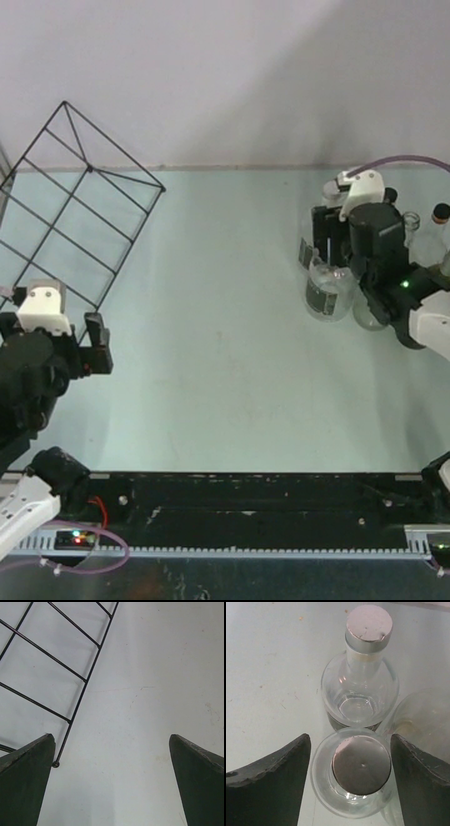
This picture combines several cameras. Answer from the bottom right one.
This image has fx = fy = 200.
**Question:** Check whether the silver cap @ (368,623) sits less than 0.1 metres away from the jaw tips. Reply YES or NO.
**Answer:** YES

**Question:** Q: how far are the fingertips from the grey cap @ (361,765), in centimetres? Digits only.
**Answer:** 4.5

